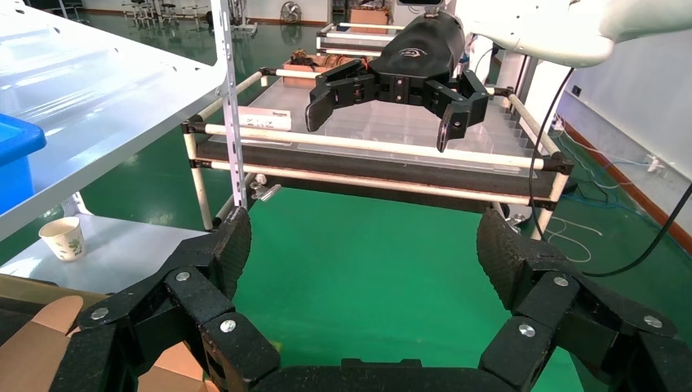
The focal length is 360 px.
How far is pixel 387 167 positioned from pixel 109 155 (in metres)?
0.718

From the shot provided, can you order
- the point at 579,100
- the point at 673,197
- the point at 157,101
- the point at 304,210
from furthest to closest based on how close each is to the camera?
the point at 579,100 > the point at 673,197 > the point at 304,210 > the point at 157,101

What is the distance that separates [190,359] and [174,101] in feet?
1.289

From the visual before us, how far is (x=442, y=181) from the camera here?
99.2 cm

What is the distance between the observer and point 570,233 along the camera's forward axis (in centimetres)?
198.4

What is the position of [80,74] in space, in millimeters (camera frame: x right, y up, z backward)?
(-464, 219, -612)

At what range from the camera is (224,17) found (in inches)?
26.91

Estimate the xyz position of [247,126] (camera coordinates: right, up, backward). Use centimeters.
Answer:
(-30.1, 22.5, -107.8)

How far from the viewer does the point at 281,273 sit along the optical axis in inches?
24.82

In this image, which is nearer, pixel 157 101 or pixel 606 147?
pixel 157 101

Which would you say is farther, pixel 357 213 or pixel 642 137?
pixel 642 137

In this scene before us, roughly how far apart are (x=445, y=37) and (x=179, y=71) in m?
0.530

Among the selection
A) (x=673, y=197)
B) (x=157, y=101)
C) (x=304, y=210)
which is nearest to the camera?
(x=157, y=101)

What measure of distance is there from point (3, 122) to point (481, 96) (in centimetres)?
45.4

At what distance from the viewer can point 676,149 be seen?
78.50 inches

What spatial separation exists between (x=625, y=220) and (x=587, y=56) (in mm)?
2118

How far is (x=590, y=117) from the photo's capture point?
2755mm

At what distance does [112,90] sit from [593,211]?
250.4cm

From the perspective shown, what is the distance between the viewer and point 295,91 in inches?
56.84

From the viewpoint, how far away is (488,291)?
62.5cm

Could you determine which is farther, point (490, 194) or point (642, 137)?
point (642, 137)

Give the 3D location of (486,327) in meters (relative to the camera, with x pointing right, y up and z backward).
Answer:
(0.224, -0.202, -0.565)

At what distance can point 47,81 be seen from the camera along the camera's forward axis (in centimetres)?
58.3
